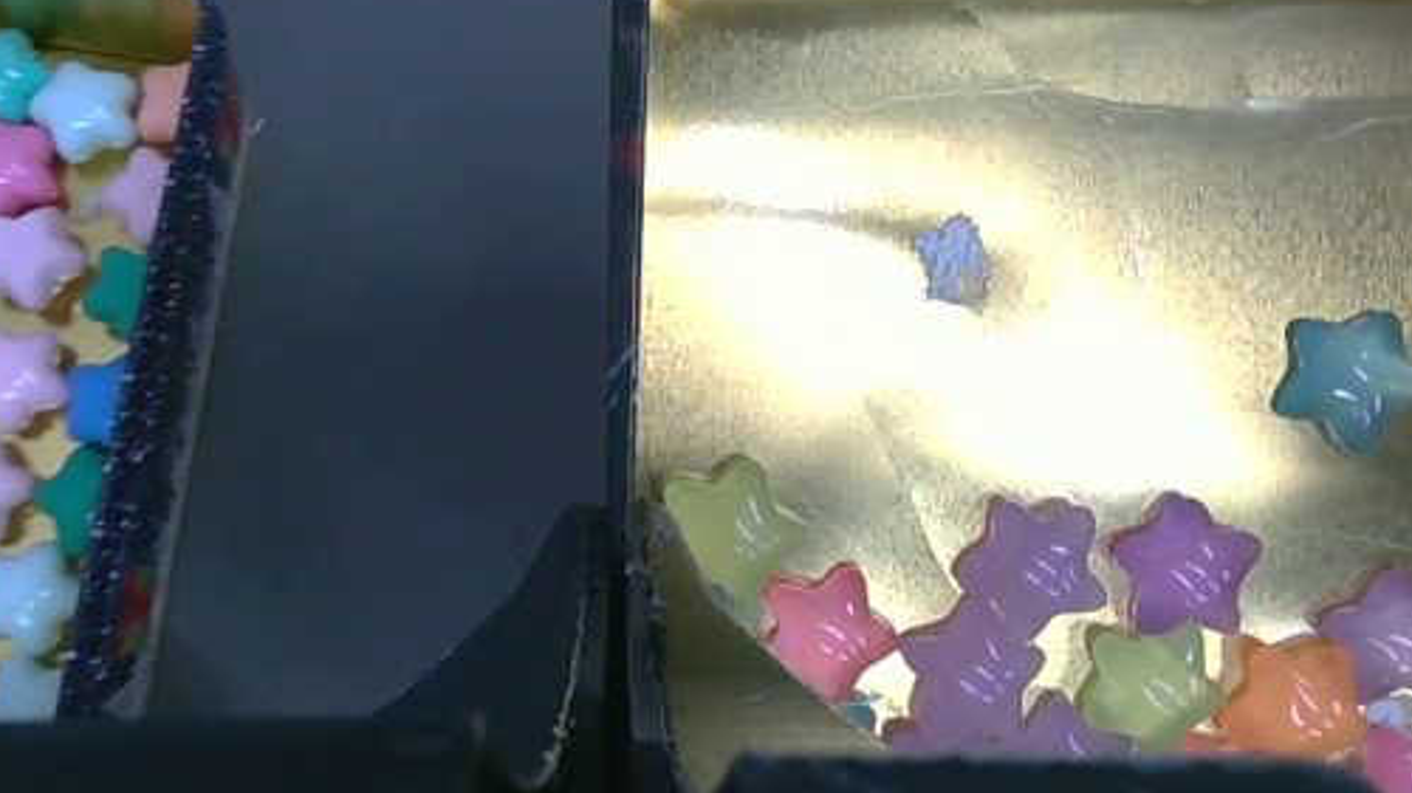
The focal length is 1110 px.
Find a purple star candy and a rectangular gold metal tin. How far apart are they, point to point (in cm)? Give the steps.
Purple star candy: at (1184, 560), depth ≈ 17.1 cm
Rectangular gold metal tin: at (1179, 43), depth ≈ 18.0 cm
Gap in the image plane ≈ 8.4 cm
Depth gap = 18.0 - 17.1 = 0.9 cm
Distance = sqrt(gap in the image plane^2 + depth gap^2) = sqrt(8.4^2 + 0.9^2) = 8.4 cm
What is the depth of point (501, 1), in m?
0.296
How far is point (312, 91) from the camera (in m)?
0.283
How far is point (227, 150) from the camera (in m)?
0.255
